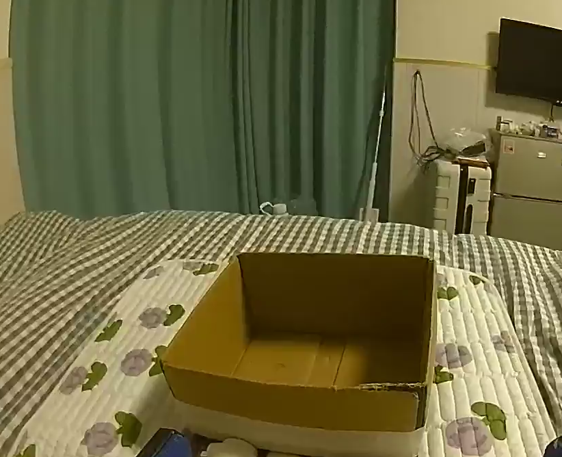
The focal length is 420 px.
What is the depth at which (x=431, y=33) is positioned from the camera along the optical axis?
80.86 inches

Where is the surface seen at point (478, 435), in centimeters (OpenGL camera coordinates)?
(17.4, -18.4, -31.6)

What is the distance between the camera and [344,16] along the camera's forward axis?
7.268ft

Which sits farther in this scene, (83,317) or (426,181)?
(426,181)

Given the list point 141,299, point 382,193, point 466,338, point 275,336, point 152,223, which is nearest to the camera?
point 466,338

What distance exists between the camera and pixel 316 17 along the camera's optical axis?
2.247 metres

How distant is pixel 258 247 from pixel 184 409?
40.8cm

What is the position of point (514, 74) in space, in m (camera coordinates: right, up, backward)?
(1.170, 0.885, -1.901)

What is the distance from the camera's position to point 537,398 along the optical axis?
337 mm

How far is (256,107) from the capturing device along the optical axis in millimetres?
2485

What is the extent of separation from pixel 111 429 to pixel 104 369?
101mm

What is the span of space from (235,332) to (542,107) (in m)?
2.199

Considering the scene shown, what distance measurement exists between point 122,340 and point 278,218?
41.6cm

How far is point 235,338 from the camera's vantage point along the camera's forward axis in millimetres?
466

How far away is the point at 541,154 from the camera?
1704 mm

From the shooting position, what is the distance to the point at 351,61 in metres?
2.278

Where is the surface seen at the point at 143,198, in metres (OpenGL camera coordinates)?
(-0.570, 0.139, -1.691)

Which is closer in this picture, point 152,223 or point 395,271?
point 395,271

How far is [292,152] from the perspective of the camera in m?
2.522

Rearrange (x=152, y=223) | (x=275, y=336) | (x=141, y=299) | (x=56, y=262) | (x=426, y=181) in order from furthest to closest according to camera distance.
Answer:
(x=426, y=181) → (x=152, y=223) → (x=56, y=262) → (x=141, y=299) → (x=275, y=336)

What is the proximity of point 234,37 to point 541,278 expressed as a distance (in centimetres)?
226.4

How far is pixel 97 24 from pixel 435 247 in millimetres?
1396

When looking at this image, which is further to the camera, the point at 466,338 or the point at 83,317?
the point at 83,317
